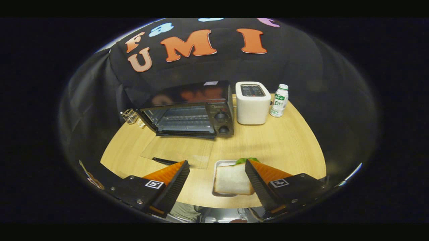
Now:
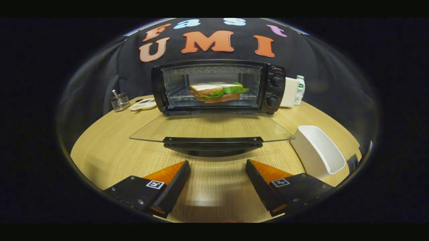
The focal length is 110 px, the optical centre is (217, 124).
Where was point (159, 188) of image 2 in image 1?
on the gripper
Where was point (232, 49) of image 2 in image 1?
[215, 50]
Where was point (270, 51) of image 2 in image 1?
[260, 47]
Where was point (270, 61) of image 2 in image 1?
[259, 59]
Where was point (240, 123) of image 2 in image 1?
[197, 146]
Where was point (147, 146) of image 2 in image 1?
[148, 159]
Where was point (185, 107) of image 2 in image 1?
[168, 131]
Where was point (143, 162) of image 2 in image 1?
[147, 169]
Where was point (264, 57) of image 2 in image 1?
[254, 54]
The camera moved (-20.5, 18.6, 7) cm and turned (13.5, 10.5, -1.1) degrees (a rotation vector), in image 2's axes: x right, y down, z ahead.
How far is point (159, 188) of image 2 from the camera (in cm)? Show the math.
Same point in image 1: it moves with the camera, so can't triangulate
Estimated depth: about 6.5 cm
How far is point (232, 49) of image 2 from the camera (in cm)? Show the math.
Same point in image 1: (215, 50)
Lens distortion: too large to triangulate
Estimated depth: about 53.5 cm
